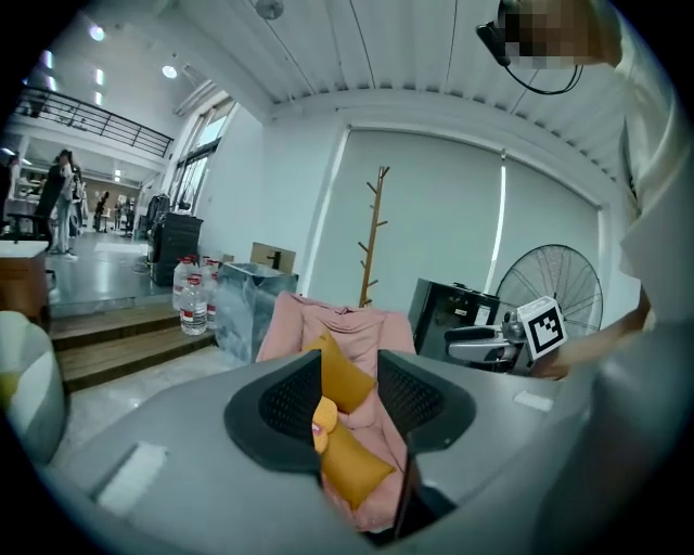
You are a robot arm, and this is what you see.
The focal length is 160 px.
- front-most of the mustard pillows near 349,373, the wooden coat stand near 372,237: the mustard pillows
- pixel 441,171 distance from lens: 1.30 metres
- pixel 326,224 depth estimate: 1.61 metres
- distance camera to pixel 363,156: 1.49 metres
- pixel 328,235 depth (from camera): 1.61 metres
